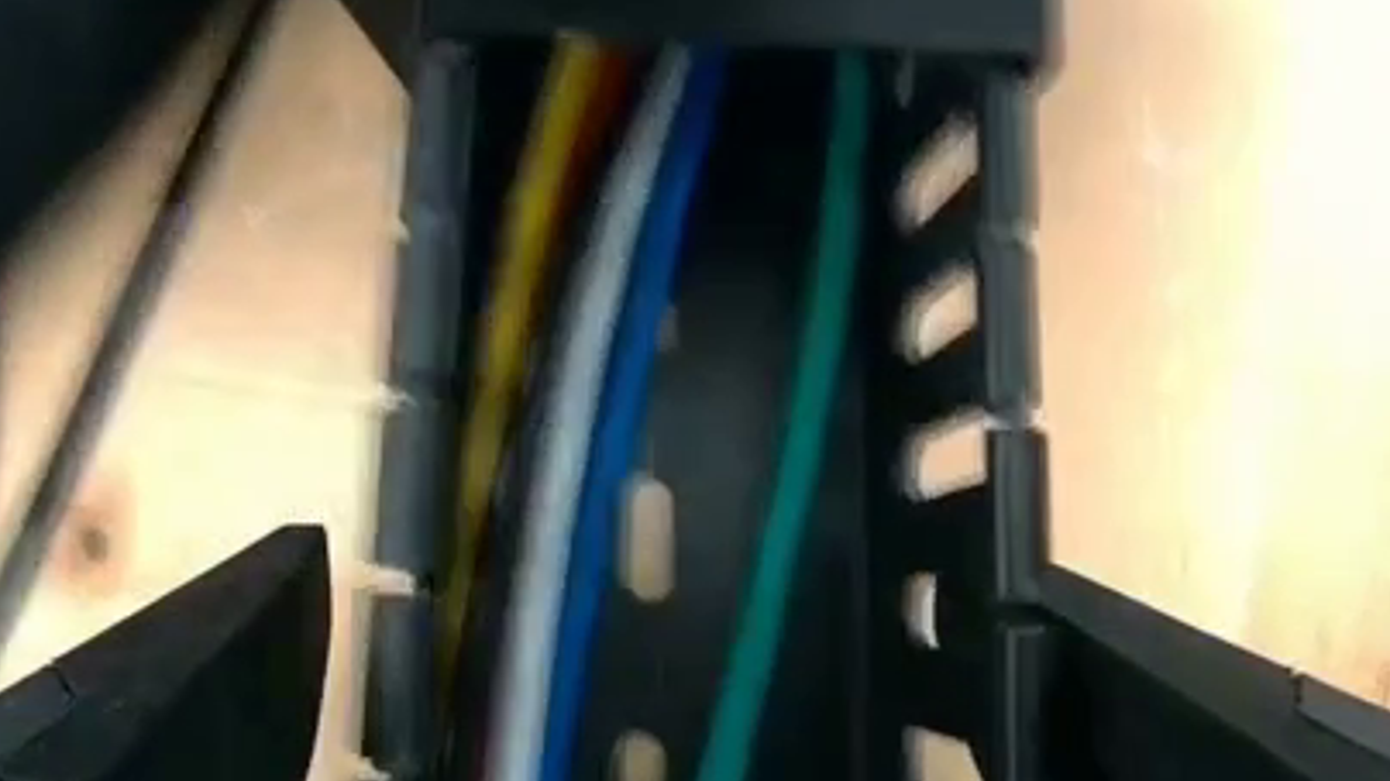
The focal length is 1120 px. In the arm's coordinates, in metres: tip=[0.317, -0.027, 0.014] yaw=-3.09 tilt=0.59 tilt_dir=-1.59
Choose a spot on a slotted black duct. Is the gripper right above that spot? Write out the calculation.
Slotted black duct: at (992, 452)
Spot straight below the gripper: (639, 597)
Offset right in the image ~ 0.026 m
Offset up in the image ~ 0.010 m
Image right, in the arm's axes = (cos(yaw), sin(yaw)) = (cos(-3.09), sin(-3.09)) = (-0.999, -0.052)
Image up, in the arm's axes = (-sin(yaw), cos(yaw)) = (0.052, -0.999)
Move = offset right * image right + offset up * image up = 0.026 * (-0.999, -0.052) + 0.010 * (0.052, -0.999) = (-0.025, -0.011) m
Goal = tip + move = (0.317, -0.027) + (-0.025, -0.011) = (0.292, -0.038) m
Length of the move = sqrt((-0.025)**2 + (-0.011)**2) = 0.027 m
Lined up (within 0.02 m)? 0.027 >= 0.02, so no
